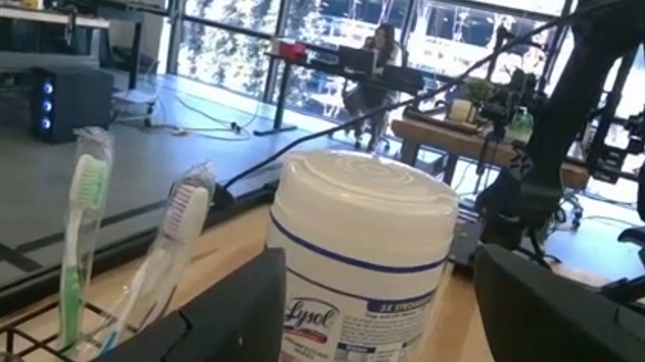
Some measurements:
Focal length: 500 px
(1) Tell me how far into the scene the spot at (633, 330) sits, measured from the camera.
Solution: 6.6 centimeters
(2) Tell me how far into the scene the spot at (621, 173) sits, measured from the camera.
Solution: 218.0 centimeters
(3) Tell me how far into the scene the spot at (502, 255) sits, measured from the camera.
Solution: 9.7 centimeters
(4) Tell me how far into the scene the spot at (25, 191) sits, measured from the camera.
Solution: 275.0 centimeters
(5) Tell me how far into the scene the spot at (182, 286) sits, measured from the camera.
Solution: 53.4 centimeters
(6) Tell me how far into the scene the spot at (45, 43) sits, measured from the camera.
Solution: 349.2 centimeters
